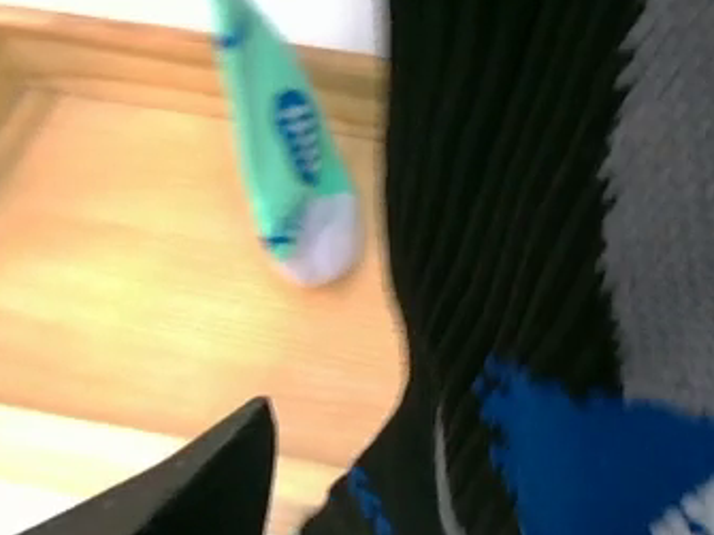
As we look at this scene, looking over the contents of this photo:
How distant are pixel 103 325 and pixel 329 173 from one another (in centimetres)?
12.8

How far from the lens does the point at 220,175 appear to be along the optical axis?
1.489 feet

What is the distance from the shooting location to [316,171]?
39.9 centimetres

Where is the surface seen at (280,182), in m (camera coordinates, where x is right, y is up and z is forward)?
(-0.033, 0.038, 0.382)

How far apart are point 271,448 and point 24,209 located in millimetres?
355

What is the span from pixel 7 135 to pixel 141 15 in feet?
0.399

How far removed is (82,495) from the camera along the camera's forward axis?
0.354m

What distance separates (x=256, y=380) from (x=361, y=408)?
4.9 cm

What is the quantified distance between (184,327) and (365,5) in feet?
0.835

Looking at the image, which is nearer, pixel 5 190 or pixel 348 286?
pixel 348 286

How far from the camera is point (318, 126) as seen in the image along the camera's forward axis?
40.3 cm

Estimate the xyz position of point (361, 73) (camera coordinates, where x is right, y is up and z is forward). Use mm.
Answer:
(3, 98, 432)

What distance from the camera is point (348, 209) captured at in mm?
412

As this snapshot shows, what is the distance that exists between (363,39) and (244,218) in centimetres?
15.6

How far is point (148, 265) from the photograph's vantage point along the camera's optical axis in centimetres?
42.3

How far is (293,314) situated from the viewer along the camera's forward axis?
0.401 m

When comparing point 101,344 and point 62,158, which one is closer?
point 101,344

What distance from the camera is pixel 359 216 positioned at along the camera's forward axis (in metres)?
0.423

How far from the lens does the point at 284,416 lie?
14.60 inches

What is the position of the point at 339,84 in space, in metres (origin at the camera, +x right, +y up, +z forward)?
(-0.008, 0.095, 0.440)

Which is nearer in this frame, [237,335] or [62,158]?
[237,335]
